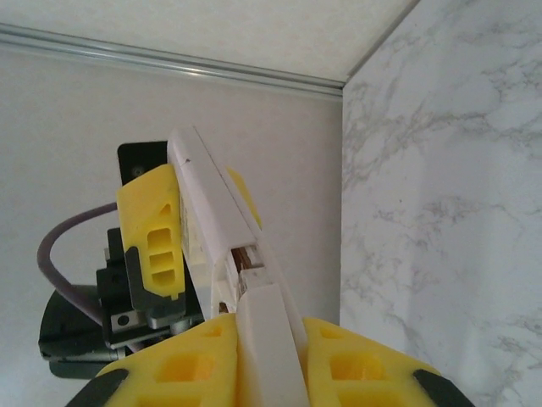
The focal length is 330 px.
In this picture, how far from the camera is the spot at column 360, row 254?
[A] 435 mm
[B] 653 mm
[B] 653 mm
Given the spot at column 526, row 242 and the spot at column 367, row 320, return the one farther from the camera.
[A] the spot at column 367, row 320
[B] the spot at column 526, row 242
[A] the spot at column 367, row 320
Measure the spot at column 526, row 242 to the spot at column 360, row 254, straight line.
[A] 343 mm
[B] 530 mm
[A] 343 mm
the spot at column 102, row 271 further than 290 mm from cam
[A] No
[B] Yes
[A] No
